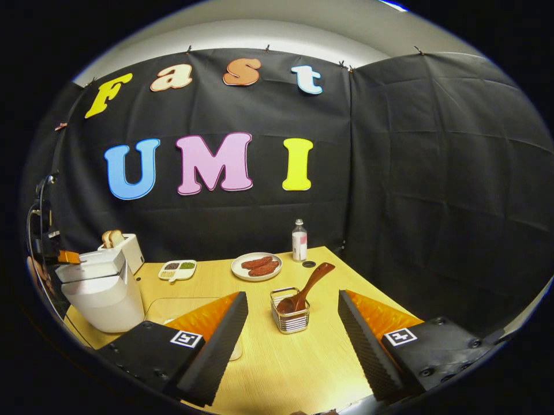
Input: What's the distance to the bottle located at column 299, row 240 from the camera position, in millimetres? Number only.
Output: 736
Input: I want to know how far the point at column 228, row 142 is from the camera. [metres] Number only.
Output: 0.813
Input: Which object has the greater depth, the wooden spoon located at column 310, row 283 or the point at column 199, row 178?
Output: point at column 199, row 178
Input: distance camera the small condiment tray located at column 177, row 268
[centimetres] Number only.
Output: 66.1
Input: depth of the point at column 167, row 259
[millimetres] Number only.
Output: 804
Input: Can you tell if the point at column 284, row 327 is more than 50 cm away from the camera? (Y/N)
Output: N
